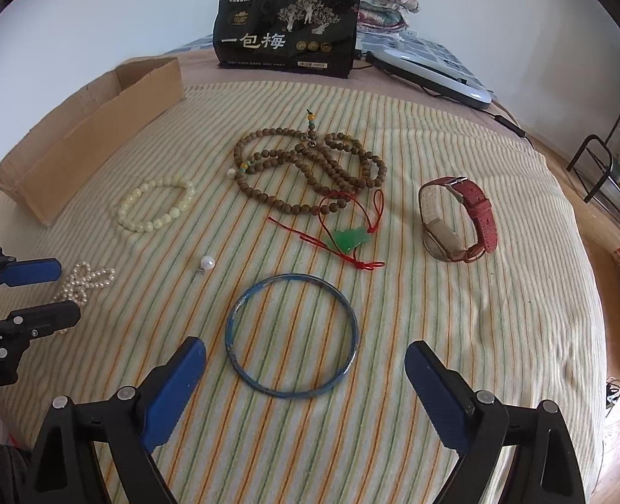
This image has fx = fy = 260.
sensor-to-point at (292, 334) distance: 0.135 metres
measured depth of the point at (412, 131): 0.254 metres
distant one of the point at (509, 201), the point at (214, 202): The point at (509, 201)
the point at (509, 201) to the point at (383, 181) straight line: 0.151 metres
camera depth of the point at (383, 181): 0.194 metres
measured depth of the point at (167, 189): 0.188 metres
